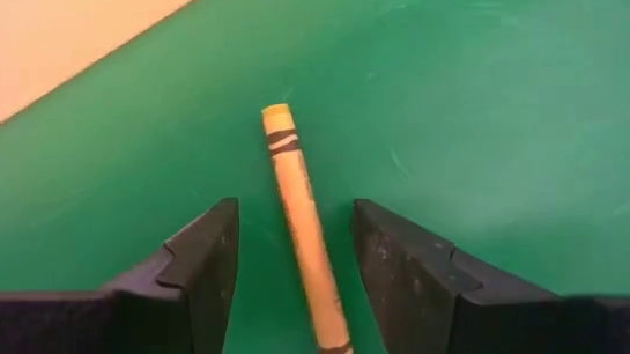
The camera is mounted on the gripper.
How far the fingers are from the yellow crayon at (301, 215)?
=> About 4 millimetres from the yellow crayon at (301, 215).
